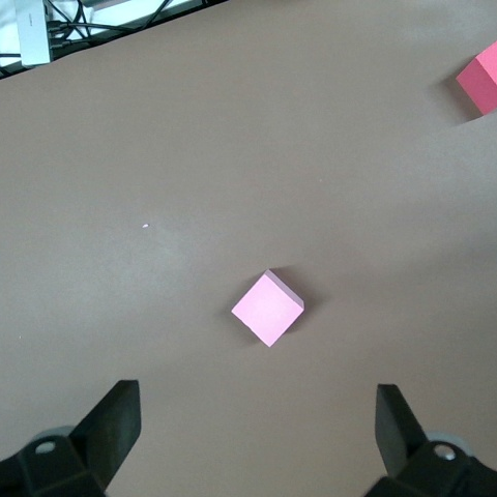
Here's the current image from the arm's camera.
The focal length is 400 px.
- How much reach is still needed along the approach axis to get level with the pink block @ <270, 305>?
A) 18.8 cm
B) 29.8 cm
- B
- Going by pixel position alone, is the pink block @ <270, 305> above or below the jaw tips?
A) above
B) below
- A
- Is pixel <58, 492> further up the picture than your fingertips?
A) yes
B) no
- B
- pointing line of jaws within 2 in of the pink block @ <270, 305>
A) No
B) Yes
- B
